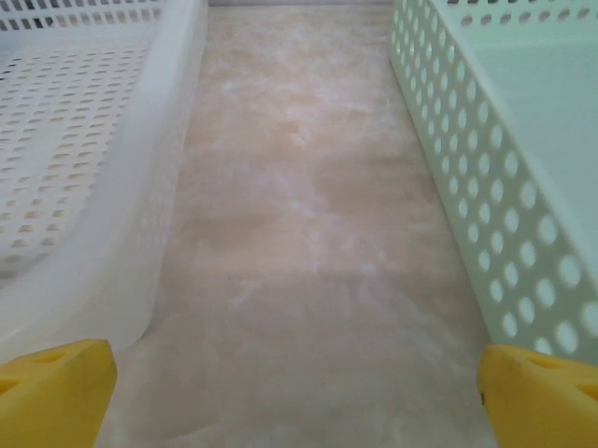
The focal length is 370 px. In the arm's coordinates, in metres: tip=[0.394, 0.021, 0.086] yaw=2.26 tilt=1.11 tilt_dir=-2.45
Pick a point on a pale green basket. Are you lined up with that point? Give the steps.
Pale green basket: at (534, 200)
Where the gripper would land, going straight down: (296, 412)
Error right in the picture ≈ 0.076 m
Error up in the picture ≈ 0.049 m
Picture right, in the arm's axes = (cos(yaw), sin(yaw)) = (cos(2.26), sin(2.26)) = (-0.636, 0.772)
Picture up, in the arm's axes = (-sin(yaw), cos(yaw)) = (-0.772, -0.636)
Move = error right · picture right + error up · picture up = 0.076 · (-0.636, 0.772) + 0.049 · (-0.772, -0.636) = (-0.086, 0.028) m
Goal = tip + move = (0.394, 0.021) + (-0.086, 0.028) = (0.308, 0.049) m
Length of the move = √((-0.086)² + 0.028²) = 0.090 m
Lined up (within 0.02 m)? 0.090 ≥ 0.02, so no
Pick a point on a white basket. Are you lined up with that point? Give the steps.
White basket: at (98, 74)
Where the gripper would land, going straight down: (296, 412)
Error right in the picture ≈ -0.158 m
Error up in the picture ≈ 0.243 m
Picture right, in the arm's axes = (cos(yaw), sin(yaw)) = (cos(2.26), sin(2.26)) = (-0.636, 0.772)
Picture up, in the arm's axes = (-sin(yaw), cos(yaw)) = (-0.772, -0.636)
Move = error right · picture right + error up · picture up = -0.158 · (-0.636, 0.772) + 0.243 · (-0.772, -0.636) = (-0.087, -0.277) m
Goal = tip + move = (0.394, 0.021) + (-0.087, -0.277) = (0.307, -0.256) m
Length of the move = √((-0.087)² + (-0.277)²) = 0.290 m
Lined up (within 0.02 m)? 0.290 ≥ 0.02, so no
